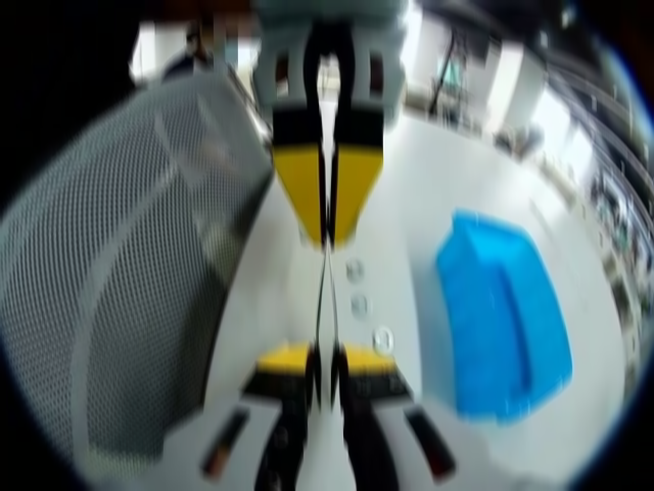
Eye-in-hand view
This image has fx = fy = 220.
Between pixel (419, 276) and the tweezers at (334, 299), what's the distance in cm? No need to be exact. 8cm
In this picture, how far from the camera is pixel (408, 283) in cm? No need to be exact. 17cm
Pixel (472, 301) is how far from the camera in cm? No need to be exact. 13cm
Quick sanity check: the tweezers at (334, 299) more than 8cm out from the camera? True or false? True
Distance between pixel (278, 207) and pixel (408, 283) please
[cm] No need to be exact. 15cm
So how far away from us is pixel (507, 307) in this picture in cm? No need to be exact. 16cm
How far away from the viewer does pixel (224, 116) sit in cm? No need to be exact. 18cm
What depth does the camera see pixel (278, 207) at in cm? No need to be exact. 21cm
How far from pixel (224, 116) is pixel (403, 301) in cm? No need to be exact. 25cm
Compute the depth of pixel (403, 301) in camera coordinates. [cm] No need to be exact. 16cm
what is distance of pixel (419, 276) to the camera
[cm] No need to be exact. 18cm
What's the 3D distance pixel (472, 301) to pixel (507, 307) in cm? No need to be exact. 9cm
